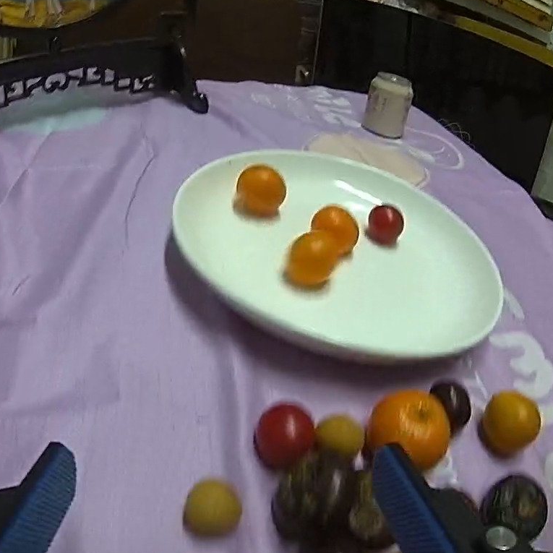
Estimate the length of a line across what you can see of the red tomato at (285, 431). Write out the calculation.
True size: about 3.0 cm
Edges: (260, 457), (305, 412)
Size in the image = sqrt((305 - 260)^2 + (457 - 412)^2) = 64 px
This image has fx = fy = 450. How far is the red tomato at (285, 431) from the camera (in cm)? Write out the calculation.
Distance = focal length * true size / size in the image = 450 * 3.0 / 64 = 21.1 cm
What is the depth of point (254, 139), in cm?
50.1
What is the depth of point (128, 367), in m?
0.243
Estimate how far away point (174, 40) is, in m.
0.529
